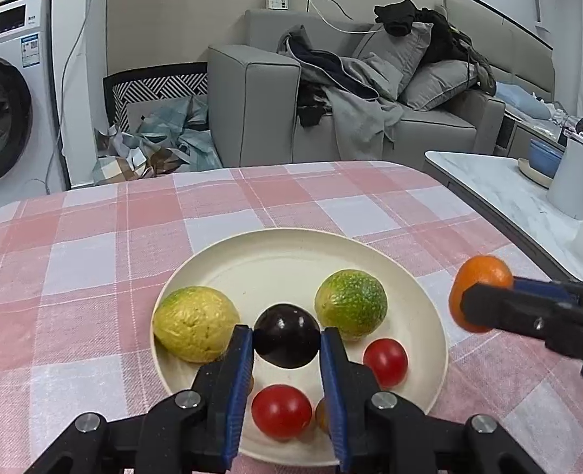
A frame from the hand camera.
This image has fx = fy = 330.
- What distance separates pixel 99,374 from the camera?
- 178 millimetres
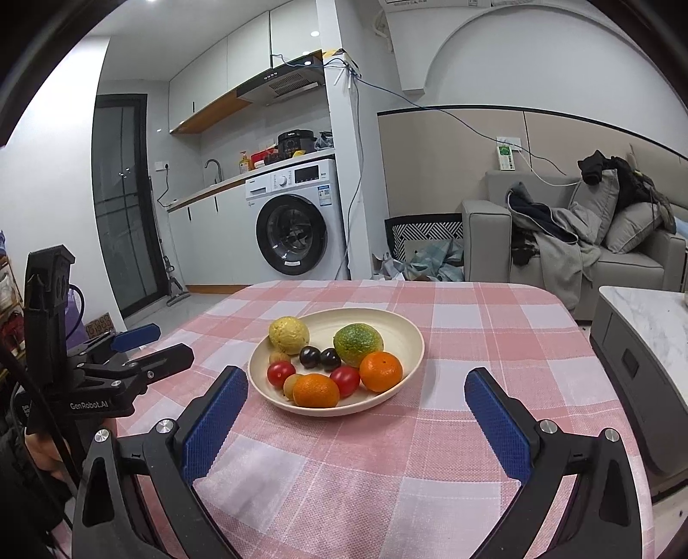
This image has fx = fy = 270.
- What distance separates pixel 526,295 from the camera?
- 392 millimetres
